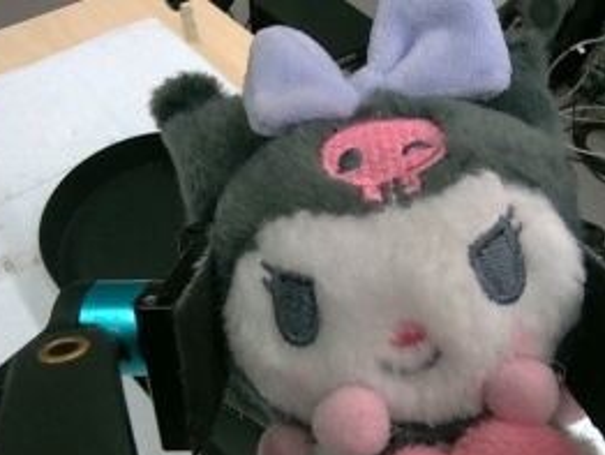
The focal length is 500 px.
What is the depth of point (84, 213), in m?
0.354
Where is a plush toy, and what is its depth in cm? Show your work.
Location: (377, 181)
Edges: (228, 343), (581, 261)
Size in pixels = sqrt((581 - 228)^2 + (343 - 261)^2) = 362 px
True size: about 6.2 cm
Depth = focal length * true size / size in pixels = 500 * 6.2 / 362 = 8.6 cm
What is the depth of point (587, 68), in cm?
142.2
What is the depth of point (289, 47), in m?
0.093
